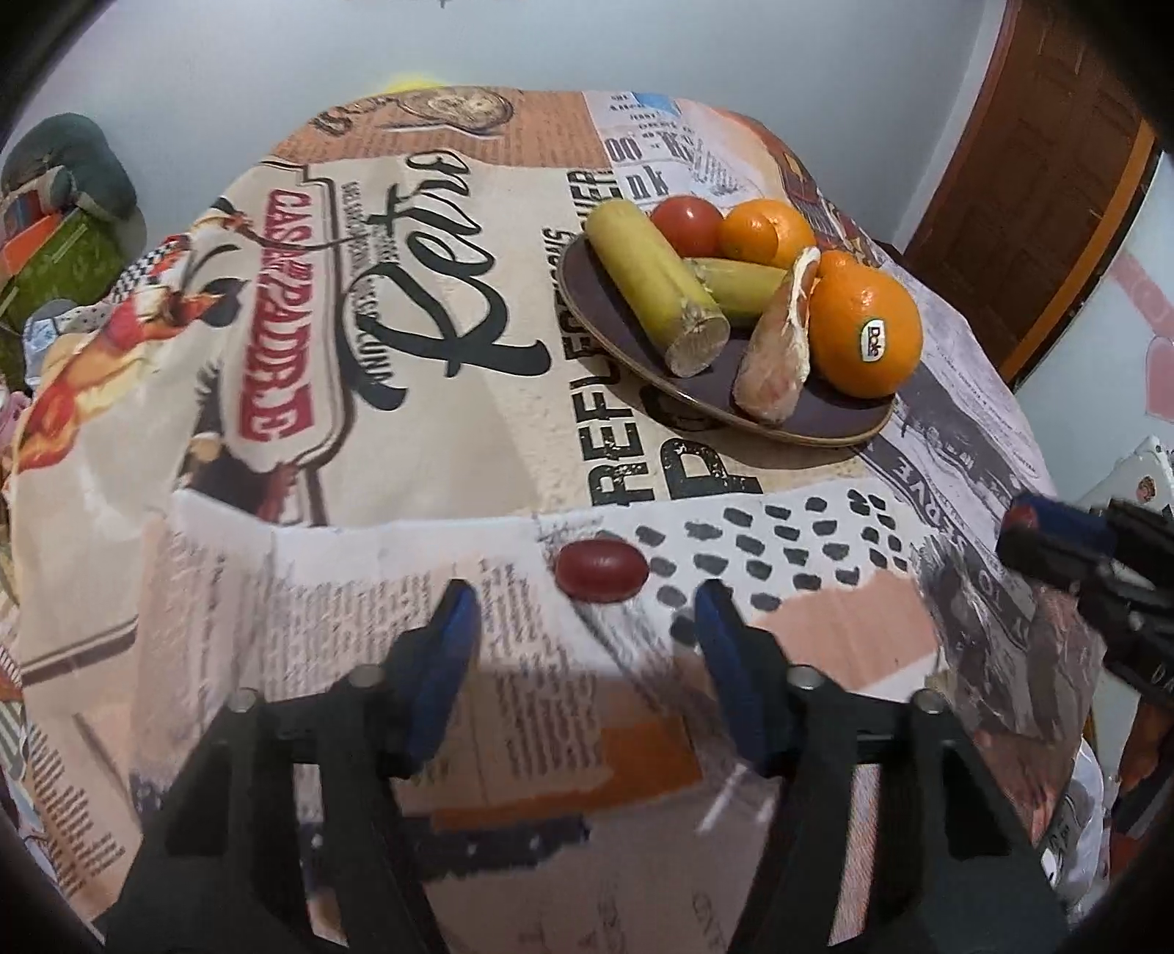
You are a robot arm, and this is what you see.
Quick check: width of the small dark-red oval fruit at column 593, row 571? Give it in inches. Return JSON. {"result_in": 0.8}
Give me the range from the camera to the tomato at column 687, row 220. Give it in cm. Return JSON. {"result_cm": 22.3}
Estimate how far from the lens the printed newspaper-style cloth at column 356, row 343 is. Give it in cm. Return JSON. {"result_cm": 18.3}
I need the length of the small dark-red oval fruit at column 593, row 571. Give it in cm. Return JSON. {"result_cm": 2.9}
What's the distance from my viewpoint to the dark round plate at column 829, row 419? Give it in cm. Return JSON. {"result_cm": 18.9}
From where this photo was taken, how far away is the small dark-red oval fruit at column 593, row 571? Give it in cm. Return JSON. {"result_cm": 13.3}
